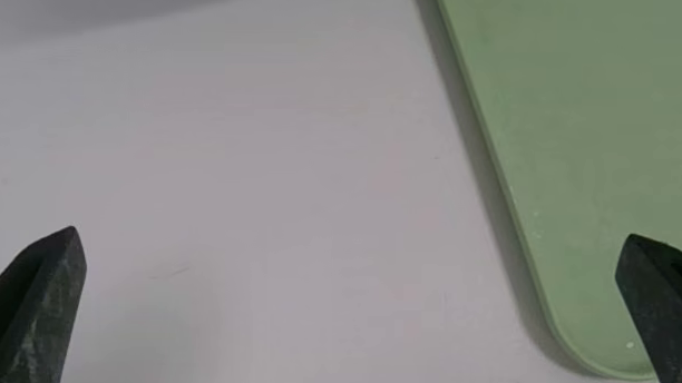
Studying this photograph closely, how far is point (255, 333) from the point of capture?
301 mm

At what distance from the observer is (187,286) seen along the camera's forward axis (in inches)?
12.06

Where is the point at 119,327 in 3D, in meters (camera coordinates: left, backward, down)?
(0.095, -0.298, 0.058)

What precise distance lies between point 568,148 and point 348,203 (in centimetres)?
10.4

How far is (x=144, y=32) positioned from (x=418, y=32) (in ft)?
0.433

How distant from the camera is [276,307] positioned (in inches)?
12.02

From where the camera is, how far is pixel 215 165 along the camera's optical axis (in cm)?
32.8

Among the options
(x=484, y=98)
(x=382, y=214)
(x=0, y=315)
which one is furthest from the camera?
(x=484, y=98)

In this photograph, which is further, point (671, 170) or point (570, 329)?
point (671, 170)

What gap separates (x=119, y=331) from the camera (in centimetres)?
29.7

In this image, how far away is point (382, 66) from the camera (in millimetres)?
353

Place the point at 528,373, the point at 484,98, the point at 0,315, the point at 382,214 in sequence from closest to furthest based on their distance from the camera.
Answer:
the point at 0,315 → the point at 528,373 → the point at 382,214 → the point at 484,98

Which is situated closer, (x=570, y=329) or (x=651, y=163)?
(x=570, y=329)

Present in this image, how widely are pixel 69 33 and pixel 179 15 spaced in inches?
2.12

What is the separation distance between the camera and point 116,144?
0.330m

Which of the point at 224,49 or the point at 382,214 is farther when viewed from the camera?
the point at 224,49

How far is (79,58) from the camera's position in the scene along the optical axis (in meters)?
0.345

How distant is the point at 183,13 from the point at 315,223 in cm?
12.5

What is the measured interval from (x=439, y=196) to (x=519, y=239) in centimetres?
4.0

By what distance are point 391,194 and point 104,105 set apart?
0.140 meters

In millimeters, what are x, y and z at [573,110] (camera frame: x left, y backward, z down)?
(-107, -347, -36)

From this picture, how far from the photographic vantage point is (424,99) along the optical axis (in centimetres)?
34.7

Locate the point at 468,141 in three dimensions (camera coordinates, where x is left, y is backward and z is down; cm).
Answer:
(-5.8, -34.0, -2.2)
